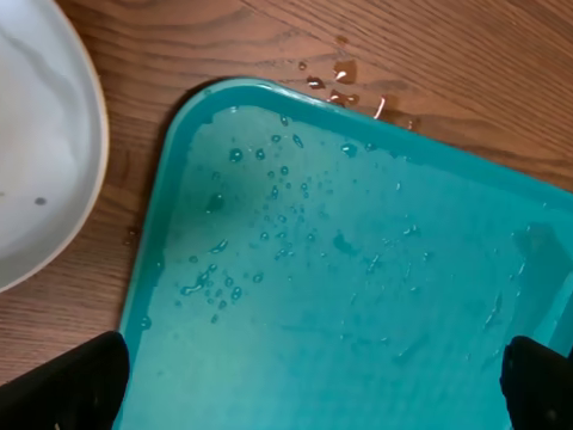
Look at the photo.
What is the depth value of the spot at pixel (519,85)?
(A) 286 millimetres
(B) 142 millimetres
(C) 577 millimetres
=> A
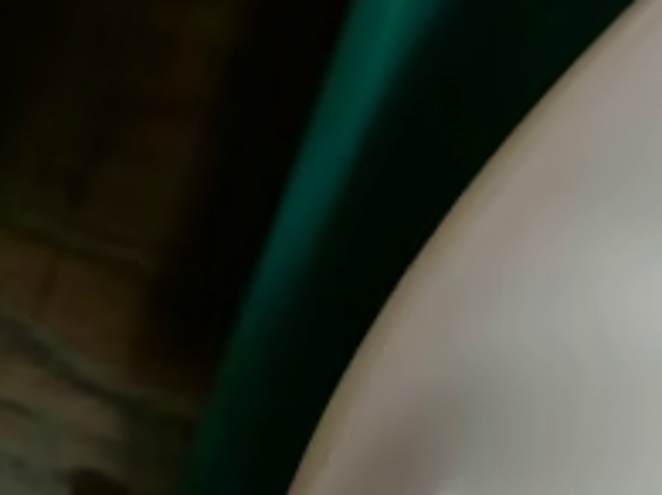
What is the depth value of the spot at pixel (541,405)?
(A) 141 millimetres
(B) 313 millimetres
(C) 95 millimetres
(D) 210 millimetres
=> C
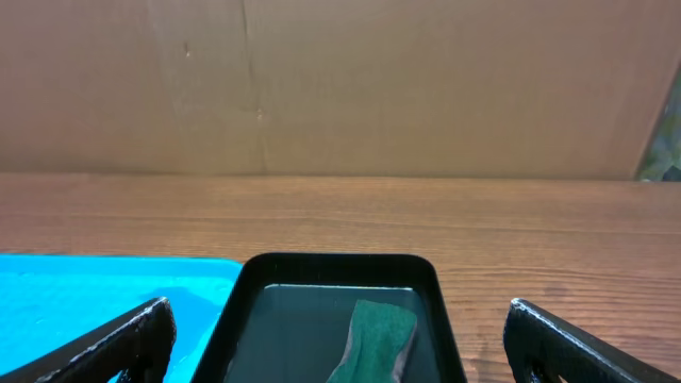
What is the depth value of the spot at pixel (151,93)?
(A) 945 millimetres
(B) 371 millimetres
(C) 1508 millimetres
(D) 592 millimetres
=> D
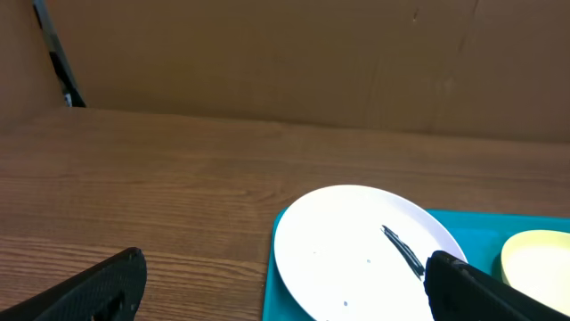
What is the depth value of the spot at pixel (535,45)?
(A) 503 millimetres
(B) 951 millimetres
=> A
